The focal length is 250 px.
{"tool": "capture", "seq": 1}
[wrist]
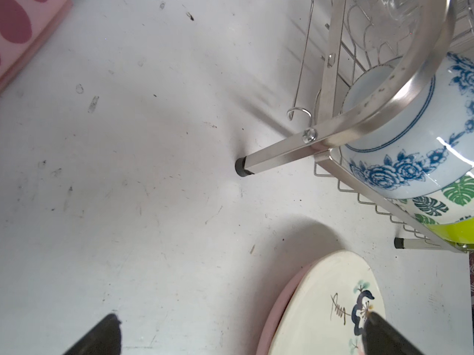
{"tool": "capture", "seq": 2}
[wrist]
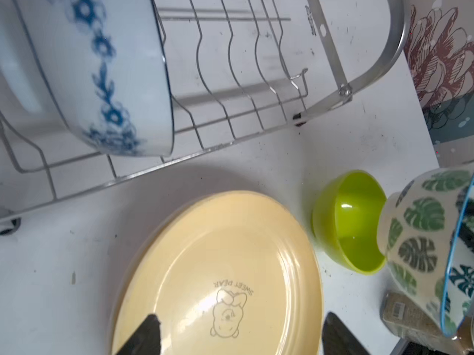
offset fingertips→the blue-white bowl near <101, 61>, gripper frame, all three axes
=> Left 2.0 in, up 3.3 in, forward 1.6 in.
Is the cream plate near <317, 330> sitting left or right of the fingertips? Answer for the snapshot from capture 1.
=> Right.
